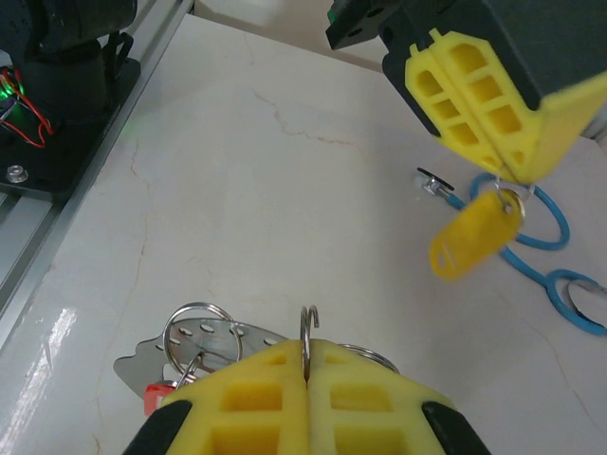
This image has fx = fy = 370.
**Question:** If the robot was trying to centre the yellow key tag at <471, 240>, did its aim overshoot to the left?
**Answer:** yes

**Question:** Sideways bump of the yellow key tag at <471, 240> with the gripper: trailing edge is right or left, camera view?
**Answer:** left

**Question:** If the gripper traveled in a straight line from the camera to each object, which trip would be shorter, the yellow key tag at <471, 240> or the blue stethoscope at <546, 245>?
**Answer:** the yellow key tag

